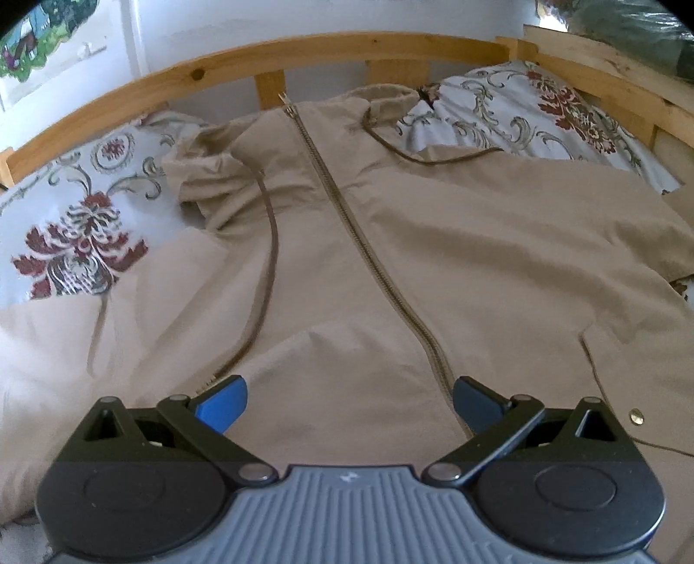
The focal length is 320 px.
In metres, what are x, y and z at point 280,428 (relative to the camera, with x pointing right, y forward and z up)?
(-0.041, 0.176, -0.075)

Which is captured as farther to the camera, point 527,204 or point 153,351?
point 527,204

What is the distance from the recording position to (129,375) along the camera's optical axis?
0.650ft

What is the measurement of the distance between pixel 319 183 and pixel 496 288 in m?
0.183

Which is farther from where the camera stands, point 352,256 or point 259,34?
point 259,34

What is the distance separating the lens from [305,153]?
27.5 centimetres

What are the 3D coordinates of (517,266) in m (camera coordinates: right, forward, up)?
(0.143, 0.247, 0.029)

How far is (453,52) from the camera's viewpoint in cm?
45.0

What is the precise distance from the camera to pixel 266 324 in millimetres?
227

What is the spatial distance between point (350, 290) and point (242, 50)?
1.374 feet

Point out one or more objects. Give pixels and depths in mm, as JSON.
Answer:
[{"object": "patterned pillow", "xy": [520, 108], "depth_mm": 366}, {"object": "floral bedspread", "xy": [82, 242], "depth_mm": 248}, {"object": "wooden headboard rail", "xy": [303, 57], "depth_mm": 396}, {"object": "large beige zip-up jacket", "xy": [390, 242], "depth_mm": 276}]

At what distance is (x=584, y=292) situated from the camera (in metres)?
0.225

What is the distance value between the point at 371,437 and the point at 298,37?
540 millimetres

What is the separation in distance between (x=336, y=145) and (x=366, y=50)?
11.78 inches

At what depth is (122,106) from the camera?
0.330 m

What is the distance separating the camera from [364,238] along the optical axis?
0.283 metres

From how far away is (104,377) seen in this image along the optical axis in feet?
0.627

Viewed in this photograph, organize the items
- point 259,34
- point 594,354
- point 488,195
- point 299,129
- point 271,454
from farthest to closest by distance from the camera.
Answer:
1. point 259,34
2. point 488,195
3. point 299,129
4. point 594,354
5. point 271,454
